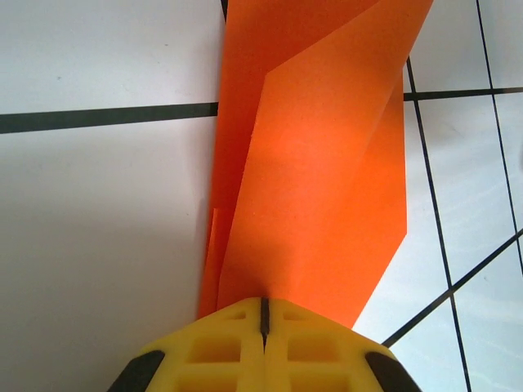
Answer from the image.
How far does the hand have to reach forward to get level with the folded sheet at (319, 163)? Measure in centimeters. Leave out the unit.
1.4
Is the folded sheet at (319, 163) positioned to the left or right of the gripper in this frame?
right
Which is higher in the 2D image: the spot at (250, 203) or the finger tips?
the spot at (250, 203)
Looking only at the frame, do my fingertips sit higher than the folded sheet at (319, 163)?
no
